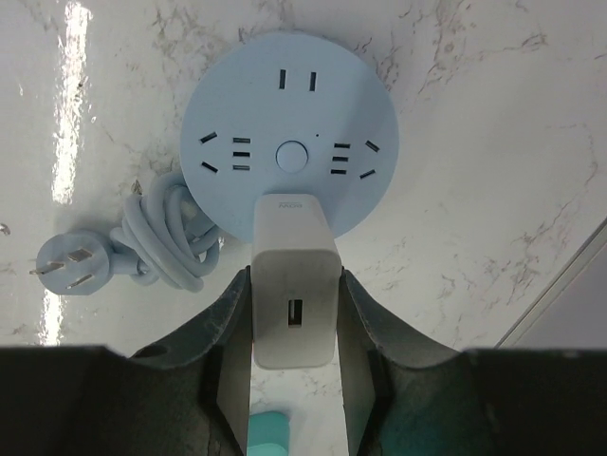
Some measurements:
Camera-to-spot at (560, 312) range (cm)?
28.9 centimeters
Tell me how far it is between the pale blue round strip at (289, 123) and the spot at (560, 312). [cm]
26.8 centimeters
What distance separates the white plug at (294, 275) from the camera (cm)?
13.1 centimeters
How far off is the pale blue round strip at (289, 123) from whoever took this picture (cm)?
16.3 centimeters
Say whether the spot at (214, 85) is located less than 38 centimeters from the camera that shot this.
yep
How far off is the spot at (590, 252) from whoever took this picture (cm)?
25.5 centimeters
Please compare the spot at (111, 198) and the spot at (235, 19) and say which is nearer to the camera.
the spot at (235, 19)
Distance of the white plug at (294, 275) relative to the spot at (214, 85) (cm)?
8.6 centimeters
